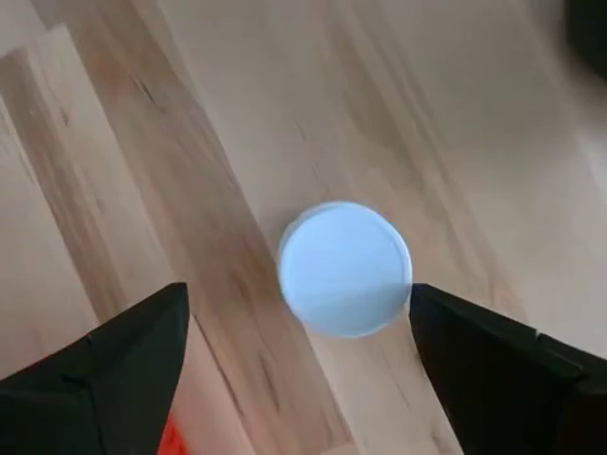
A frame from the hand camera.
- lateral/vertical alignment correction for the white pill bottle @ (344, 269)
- right: 0.4 inches, up: 0.3 inches
